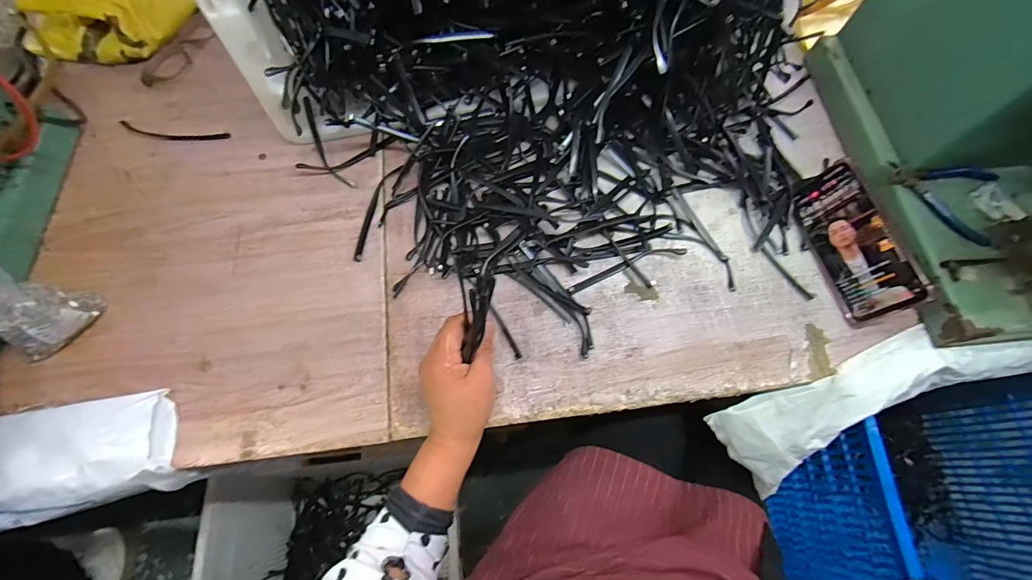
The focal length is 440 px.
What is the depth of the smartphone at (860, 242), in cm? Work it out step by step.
Edges: (815, 176), (891, 312)
Actual size across the line of sight ≈ 16.4 cm
Size in pixels = sqrt((891 - 815)^2 + (312 - 176)^2) = 156 px
Depth = focal length * actual size / size in pixels = 440 * 16.4 / 156 = 46.3 cm
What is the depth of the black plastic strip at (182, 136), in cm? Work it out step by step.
Edges: (119, 123), (231, 137)
Actual size across the line of sight ≈ 13.7 cm
Size in pixels = sqrt((231 - 119)^2 + (137 - 123)^2) = 113 px
Depth = focal length * actual size / size in pixels = 440 * 13.7 / 113 = 53.3 cm
